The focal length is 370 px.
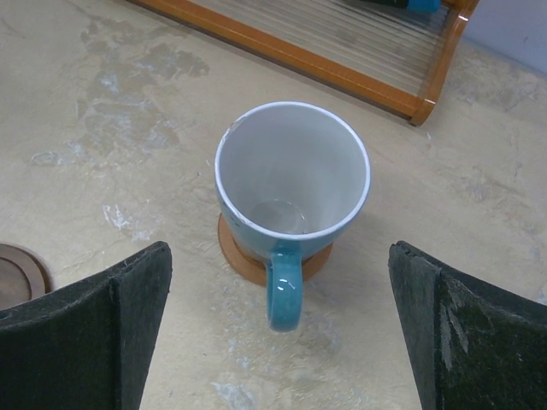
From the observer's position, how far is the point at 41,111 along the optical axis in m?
0.318

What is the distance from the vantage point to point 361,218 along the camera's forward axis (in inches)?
12.02

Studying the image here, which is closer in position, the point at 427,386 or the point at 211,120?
the point at 427,386

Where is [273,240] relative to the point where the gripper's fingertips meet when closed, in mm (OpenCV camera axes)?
(-3, -1, 30)

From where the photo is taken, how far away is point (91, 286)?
3.85 inches

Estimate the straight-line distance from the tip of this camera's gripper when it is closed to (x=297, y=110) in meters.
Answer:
0.094

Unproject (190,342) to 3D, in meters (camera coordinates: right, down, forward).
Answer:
(-0.057, 0.095, 0.254)

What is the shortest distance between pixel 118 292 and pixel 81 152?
0.243m

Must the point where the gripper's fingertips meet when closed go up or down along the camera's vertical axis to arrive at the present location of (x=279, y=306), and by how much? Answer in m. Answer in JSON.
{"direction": "down", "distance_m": 0.033}

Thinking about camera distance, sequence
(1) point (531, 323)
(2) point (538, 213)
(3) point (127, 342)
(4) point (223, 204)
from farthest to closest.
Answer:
1. (2) point (538, 213)
2. (4) point (223, 204)
3. (3) point (127, 342)
4. (1) point (531, 323)

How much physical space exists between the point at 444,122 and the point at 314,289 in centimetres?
21.3

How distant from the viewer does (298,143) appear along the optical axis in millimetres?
231

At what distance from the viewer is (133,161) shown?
30.7 cm

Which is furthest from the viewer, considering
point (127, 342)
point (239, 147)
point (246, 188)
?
point (246, 188)

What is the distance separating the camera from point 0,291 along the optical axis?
0.824 ft

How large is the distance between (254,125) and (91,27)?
25.6 centimetres

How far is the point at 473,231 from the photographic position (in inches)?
12.23

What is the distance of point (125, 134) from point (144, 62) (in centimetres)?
8.1

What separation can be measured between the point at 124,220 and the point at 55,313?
21.8 cm

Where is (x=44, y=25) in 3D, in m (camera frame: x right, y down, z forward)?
(-0.217, -0.170, 0.357)

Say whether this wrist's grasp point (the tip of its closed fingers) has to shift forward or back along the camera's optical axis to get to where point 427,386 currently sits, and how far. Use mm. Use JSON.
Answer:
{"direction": "back", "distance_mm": 40}

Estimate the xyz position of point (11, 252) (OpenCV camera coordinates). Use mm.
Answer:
(-183, 33, 262)

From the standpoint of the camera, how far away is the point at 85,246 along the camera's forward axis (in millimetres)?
275

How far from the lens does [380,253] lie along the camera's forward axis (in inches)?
11.59

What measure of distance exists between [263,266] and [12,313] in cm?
20.0

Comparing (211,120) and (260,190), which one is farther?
(211,120)

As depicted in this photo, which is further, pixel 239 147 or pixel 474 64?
pixel 474 64
